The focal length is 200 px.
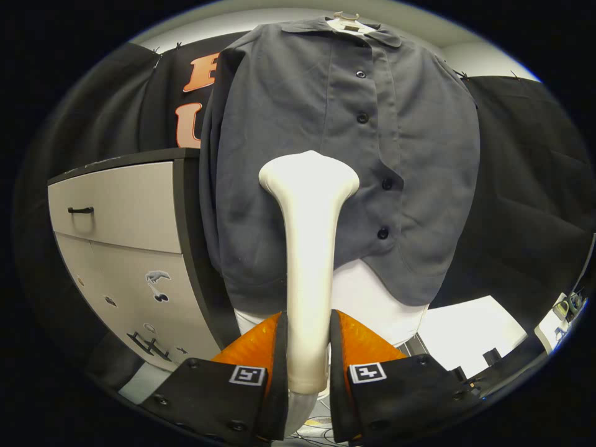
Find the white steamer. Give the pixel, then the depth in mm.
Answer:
(309,248), 146 mm

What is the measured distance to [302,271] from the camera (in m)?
0.140

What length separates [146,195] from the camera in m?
0.230

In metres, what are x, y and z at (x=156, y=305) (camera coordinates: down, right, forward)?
(0.194, -0.306, 0.319)

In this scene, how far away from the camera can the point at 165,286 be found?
11.61 inches

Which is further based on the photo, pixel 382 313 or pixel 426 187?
pixel 382 313

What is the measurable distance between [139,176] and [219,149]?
0.133m

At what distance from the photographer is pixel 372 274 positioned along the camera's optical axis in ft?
0.886

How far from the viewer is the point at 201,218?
29.5 centimetres

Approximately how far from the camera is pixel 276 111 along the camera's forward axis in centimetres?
22.6

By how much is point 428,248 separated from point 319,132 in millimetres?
244

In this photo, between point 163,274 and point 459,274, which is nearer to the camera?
point 163,274

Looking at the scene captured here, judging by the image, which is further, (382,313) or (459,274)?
(459,274)

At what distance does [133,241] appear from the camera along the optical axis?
25.6 cm

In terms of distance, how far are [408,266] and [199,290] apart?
0.336 meters

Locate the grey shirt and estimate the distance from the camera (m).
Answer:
(303, 112), 0.228 m

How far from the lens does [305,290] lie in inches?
5.23

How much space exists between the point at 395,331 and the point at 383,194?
28.8cm

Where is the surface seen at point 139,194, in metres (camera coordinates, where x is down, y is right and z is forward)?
(-0.053, -0.234, 0.229)
